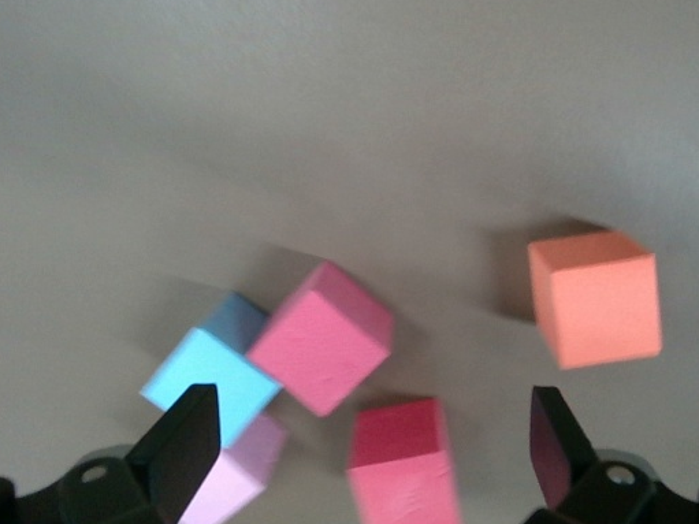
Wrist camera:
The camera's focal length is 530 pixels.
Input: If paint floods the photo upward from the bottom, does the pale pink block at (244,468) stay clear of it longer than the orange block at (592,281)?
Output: no
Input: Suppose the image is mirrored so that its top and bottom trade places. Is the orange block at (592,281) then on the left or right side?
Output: right
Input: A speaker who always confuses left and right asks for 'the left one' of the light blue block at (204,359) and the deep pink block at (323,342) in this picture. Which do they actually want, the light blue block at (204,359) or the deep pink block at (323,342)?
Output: the deep pink block
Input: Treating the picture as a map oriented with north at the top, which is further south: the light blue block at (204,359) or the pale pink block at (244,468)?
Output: the pale pink block
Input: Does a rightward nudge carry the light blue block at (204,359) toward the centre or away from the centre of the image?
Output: toward the centre
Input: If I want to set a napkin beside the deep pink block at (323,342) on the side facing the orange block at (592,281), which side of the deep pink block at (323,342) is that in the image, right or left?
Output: right
